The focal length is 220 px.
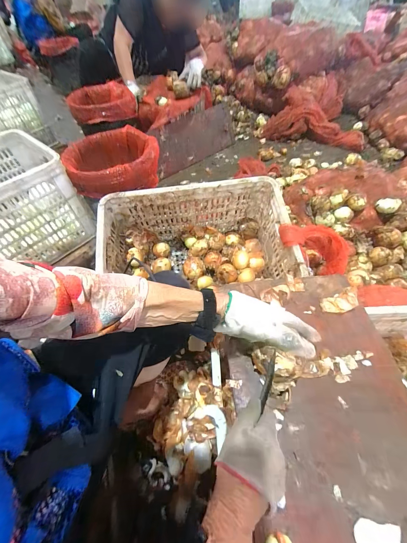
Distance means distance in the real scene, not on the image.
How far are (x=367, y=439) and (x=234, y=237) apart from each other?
641 mm

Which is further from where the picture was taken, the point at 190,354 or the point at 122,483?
the point at 190,354

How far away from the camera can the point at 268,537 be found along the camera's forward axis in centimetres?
28.5

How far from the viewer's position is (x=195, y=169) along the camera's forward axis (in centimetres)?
140.1

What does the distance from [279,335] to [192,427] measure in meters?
0.416

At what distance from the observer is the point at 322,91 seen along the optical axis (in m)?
1.534

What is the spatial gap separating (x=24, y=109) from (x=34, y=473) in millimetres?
1527

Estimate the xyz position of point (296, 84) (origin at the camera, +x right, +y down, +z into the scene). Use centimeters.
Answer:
(62.8, -126.4, 150.6)

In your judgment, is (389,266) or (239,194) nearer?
(239,194)

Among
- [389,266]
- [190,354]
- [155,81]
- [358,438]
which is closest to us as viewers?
[358,438]

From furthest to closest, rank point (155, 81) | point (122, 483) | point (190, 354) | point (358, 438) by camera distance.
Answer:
point (155, 81) > point (190, 354) > point (122, 483) > point (358, 438)

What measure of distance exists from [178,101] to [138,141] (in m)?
0.670

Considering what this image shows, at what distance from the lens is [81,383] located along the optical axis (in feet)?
1.199

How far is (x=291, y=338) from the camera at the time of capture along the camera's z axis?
330 millimetres

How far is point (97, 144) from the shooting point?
84.1 cm

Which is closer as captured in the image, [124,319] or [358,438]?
[124,319]

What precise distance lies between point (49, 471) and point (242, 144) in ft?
5.968

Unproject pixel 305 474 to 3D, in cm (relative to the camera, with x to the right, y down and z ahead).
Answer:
(14.7, 29.2, 31.9)

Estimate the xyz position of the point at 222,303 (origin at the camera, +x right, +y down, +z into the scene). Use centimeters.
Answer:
(3.0, 5.0, 34.1)

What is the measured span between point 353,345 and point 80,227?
2.835 ft

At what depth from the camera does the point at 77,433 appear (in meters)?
0.280

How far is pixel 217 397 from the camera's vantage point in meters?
0.392

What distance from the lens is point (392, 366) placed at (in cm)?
39.7
